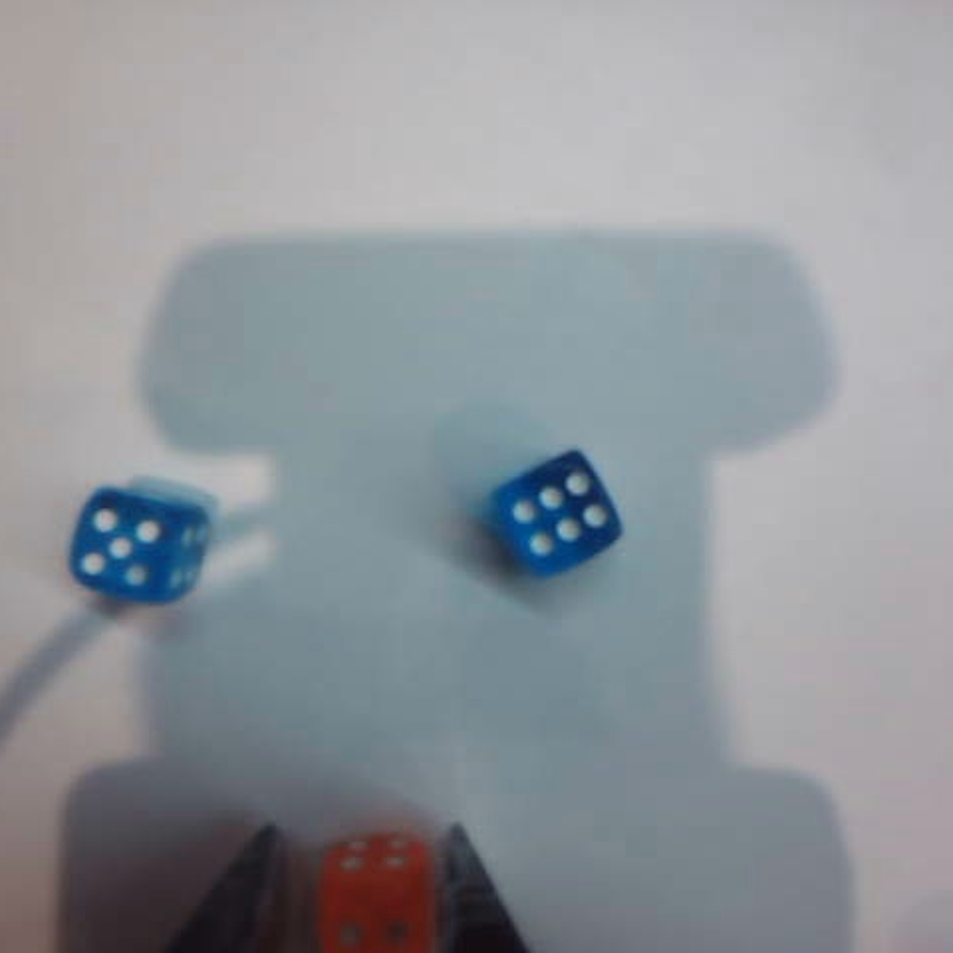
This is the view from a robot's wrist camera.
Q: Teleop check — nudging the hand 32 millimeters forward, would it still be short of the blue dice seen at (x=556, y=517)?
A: no
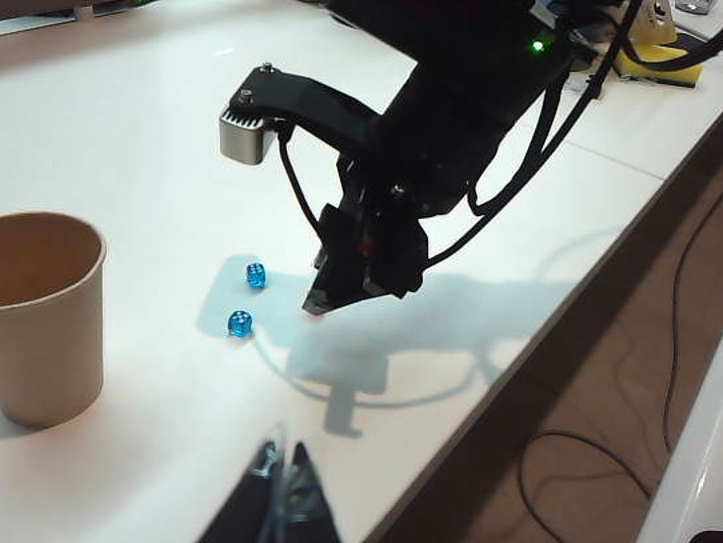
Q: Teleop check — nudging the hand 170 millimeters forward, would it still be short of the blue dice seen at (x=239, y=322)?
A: yes
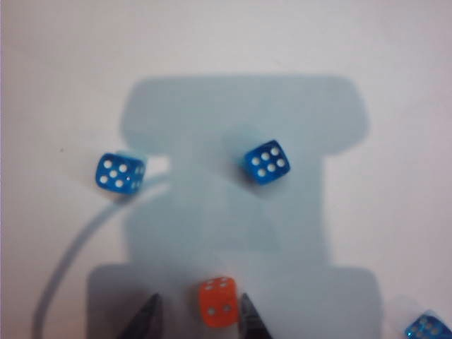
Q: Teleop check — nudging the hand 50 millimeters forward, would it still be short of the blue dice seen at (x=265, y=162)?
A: no
